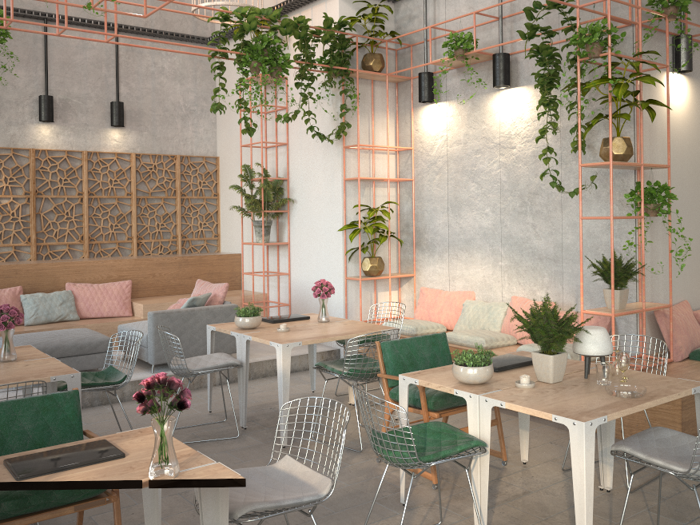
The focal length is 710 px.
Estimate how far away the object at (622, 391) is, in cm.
390.9
